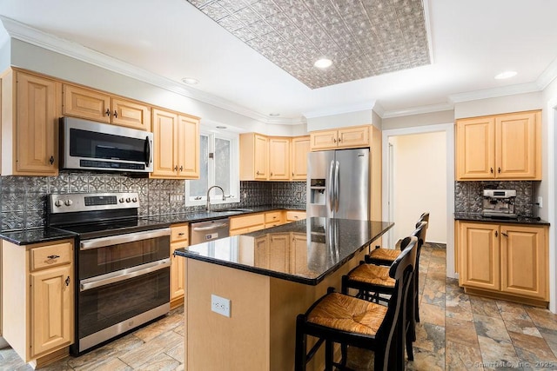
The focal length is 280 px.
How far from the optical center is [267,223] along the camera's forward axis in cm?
445

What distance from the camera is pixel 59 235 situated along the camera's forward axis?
207 cm

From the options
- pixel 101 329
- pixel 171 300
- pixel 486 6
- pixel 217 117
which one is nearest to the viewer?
pixel 486 6

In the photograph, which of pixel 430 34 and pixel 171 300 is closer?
pixel 430 34

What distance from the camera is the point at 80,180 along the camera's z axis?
2.65 meters

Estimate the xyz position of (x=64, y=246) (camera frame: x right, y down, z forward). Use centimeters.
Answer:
(-160, 45, 209)

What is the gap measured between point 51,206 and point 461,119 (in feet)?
15.1

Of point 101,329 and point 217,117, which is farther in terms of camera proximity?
point 217,117

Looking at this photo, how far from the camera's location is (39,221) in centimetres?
240

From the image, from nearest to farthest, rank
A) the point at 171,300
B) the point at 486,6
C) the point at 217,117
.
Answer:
the point at 486,6 < the point at 171,300 < the point at 217,117

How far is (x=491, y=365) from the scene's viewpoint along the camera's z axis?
2053 millimetres

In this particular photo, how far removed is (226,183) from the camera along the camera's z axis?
4.64 metres

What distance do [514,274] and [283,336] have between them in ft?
10.2

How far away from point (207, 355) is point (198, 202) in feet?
8.60

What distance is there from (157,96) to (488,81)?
147 inches

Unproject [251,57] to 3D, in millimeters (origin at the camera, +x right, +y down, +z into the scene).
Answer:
(-245, -1181, 2578)

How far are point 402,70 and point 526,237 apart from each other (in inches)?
90.3

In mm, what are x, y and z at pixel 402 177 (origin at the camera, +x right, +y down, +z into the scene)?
(2791, -176, 6285)

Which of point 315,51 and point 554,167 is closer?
point 315,51

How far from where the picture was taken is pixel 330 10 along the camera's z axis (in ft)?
6.01

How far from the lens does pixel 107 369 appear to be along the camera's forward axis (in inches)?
78.6

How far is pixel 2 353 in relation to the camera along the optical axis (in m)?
2.20

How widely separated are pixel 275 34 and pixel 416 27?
1.03 m
